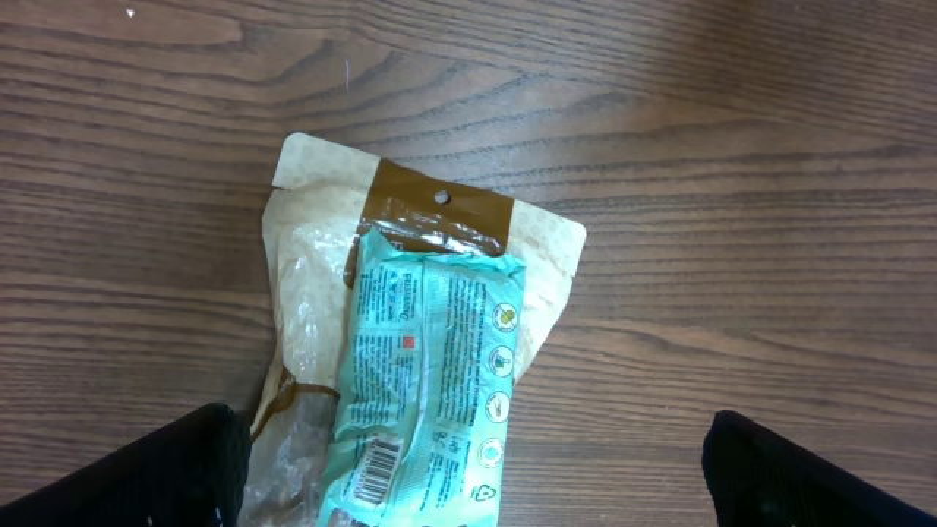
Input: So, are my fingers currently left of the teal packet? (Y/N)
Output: N.
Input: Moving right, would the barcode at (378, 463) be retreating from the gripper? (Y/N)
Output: N.
